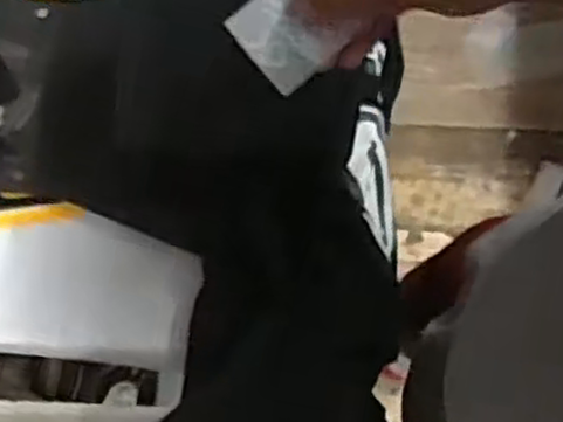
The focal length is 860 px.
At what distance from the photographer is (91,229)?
2.213 ft

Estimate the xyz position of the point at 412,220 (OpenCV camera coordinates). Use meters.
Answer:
(0.234, 0.018, 1.557)

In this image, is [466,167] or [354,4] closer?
[354,4]

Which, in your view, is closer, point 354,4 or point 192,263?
point 354,4

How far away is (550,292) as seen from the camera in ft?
1.241

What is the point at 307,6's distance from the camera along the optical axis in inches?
19.40

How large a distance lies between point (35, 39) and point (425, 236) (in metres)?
0.965

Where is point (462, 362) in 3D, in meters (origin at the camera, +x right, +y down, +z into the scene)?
(0.098, 0.082, 0.467)

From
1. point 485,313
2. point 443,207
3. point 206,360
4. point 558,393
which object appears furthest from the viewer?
point 443,207

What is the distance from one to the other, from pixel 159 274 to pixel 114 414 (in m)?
0.113

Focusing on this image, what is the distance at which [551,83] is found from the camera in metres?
1.594

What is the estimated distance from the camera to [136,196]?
2.140 ft

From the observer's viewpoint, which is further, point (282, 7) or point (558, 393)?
point (282, 7)

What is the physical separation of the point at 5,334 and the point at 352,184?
29.7 cm

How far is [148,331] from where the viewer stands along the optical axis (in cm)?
67.1

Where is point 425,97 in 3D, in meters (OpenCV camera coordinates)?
(0.268, -0.211, 1.630)

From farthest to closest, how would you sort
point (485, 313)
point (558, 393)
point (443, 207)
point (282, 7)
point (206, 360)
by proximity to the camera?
point (443, 207) → point (206, 360) → point (282, 7) → point (485, 313) → point (558, 393)

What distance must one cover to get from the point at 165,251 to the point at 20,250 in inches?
4.68

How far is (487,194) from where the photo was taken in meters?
1.579

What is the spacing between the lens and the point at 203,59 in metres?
0.636

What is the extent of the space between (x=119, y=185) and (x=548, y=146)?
1113mm

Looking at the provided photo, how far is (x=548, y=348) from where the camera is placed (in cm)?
36.4

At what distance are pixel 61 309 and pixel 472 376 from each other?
0.354 metres
